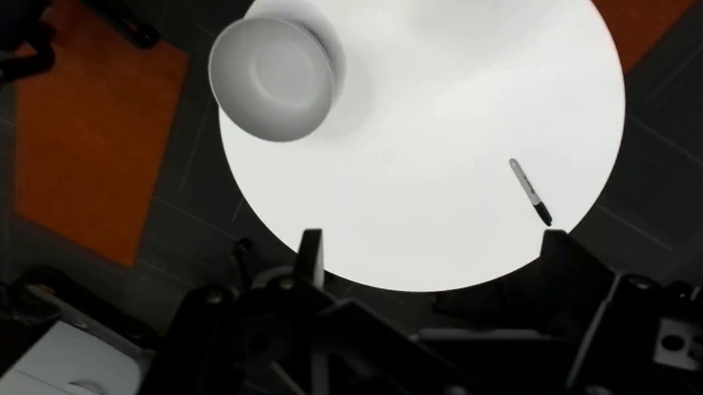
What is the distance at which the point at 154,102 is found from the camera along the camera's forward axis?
4.654ft

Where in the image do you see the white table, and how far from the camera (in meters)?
(418, 192), 0.666 meters

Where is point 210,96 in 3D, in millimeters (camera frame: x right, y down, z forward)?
(-487, -352, 1373)

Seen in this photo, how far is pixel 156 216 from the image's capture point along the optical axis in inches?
69.18

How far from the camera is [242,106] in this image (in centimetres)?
58.3

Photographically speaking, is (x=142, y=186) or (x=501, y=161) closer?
(x=501, y=161)

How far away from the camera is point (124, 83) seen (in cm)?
139.5

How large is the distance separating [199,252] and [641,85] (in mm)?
1781

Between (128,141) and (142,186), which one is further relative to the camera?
(142,186)

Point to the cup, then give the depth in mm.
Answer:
(236, 82), 577 mm

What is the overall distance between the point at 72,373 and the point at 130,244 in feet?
2.765

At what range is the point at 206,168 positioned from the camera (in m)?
1.560

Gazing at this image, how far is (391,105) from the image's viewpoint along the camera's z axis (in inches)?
23.42

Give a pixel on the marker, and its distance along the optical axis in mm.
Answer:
(531, 190), 626 mm

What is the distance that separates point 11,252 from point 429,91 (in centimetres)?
240.2

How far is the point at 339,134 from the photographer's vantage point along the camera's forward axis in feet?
2.079

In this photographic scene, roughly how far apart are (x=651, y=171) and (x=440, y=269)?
99.4 cm

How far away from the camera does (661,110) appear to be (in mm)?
1194

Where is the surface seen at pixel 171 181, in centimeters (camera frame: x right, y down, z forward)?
(-73.6, -7.3, 162.5)

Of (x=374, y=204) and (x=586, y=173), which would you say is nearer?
(x=586, y=173)
